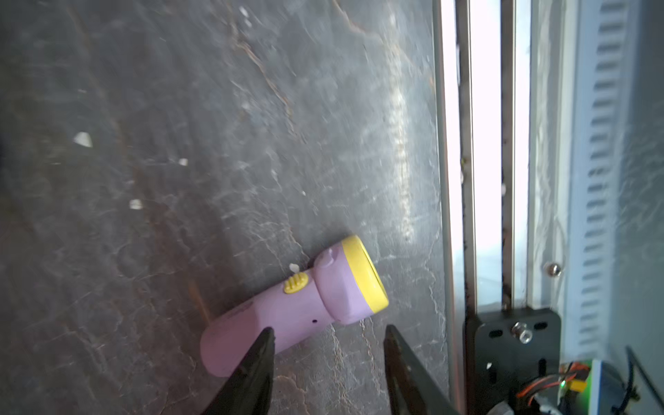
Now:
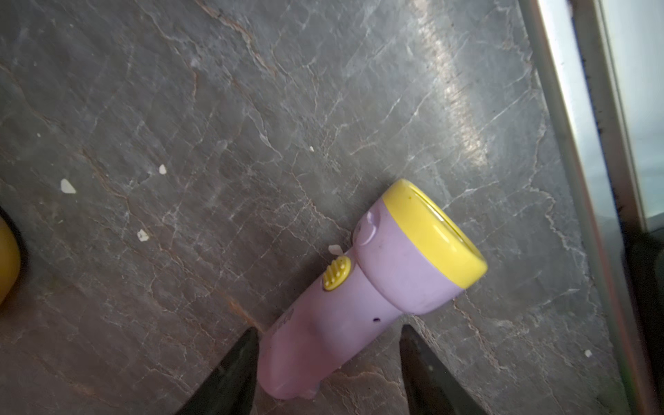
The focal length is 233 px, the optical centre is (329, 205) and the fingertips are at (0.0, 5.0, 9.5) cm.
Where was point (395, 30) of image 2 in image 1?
[376, 148]
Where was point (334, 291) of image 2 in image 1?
[292, 295]
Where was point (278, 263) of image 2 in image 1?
[246, 264]
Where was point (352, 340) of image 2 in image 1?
[293, 334]
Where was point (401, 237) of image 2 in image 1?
[348, 270]
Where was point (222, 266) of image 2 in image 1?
[197, 252]
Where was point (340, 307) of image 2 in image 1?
[293, 307]
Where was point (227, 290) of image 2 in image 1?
[191, 274]
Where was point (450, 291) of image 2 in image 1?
[365, 311]
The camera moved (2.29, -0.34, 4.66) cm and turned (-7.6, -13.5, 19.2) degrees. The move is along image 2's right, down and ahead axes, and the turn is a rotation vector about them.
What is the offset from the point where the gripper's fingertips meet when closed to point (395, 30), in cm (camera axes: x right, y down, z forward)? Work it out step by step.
In image 1: (376, 148)
Lens distortion: small, but non-square pixels can throw off triangulation
Estimated depth ≈ 9.6 cm
Right of the camera ≈ 2.7 cm
Down from the camera ≈ -6.7 cm
Offset = (right, down, depth) - fingertips = (2.7, -6.7, 9.6) - (0.0, 5.0, 9.5) = (2.7, -11.7, 0.1) cm
If I closed now, would that point be between the fingertips? no
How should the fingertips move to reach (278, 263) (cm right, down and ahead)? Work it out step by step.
In image 1: (246, 264)
Lens distortion: small
With the camera's turn undone = (246, 264) rotated by (7.6, 13.5, -19.2) degrees = (322, 244)
Disparity in x = 322 - 278 = 44 px
Pixels from centre = 322 - 329 = -7 px
Depth = (focal length × move right - pixels from centre × move ahead) / disparity = (233 × 2.29 - (-7) × 4.66) / 44 = (533.57 - (-32.62)) / 44 = 566.19 / 44 = 12.9 cm
Right of the camera ≈ -2.8 cm
Down from the camera ≈ 3.0 cm
Offset = (right, down, depth) - fingertips = (-2.8, 3.0, 12.9) - (0.0, 5.0, 9.5) = (-2.8, -2.0, 3.4) cm
If I closed now, would that point be between the fingertips? no
